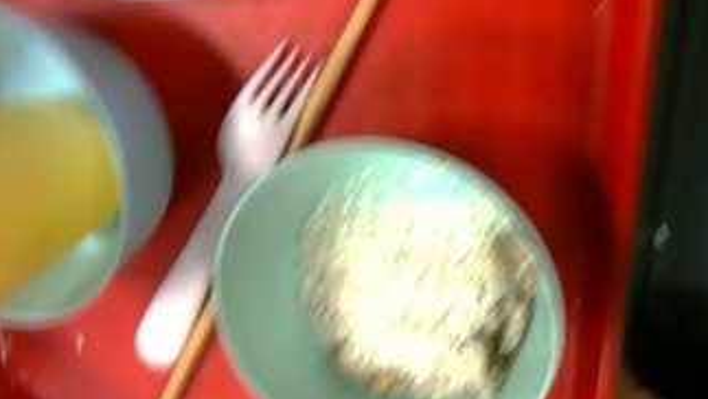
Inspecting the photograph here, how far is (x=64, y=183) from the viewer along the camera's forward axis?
10.49 inches

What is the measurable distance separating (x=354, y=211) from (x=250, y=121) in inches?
1.98

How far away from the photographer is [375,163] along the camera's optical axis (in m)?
0.25

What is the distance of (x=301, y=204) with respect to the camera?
0.27m

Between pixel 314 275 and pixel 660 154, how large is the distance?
137mm

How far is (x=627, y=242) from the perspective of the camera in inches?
8.82

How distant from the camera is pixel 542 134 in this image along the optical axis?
0.794 ft

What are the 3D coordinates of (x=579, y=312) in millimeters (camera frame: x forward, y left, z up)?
(255, -84, -42)

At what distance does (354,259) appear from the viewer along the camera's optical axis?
27.5cm

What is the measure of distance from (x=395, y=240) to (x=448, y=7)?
8.6cm

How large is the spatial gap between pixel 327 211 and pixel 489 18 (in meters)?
0.09

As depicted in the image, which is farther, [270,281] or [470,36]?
[270,281]

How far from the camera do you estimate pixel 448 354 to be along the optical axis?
26.5cm

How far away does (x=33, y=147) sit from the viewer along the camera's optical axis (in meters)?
0.26

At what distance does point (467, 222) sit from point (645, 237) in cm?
6.3

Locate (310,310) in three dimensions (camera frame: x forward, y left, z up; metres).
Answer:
(0.286, 0.016, -0.043)

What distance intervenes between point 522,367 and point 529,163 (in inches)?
2.89

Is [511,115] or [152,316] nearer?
[511,115]

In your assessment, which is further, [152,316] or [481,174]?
[152,316]

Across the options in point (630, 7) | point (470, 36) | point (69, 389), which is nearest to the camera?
point (630, 7)

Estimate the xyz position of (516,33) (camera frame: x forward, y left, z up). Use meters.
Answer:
(0.235, -0.055, 0.056)

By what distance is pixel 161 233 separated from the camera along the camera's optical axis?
1.031 feet

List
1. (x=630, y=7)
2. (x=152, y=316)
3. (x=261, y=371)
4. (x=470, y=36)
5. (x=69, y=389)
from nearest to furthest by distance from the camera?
(x=630, y=7)
(x=470, y=36)
(x=261, y=371)
(x=152, y=316)
(x=69, y=389)
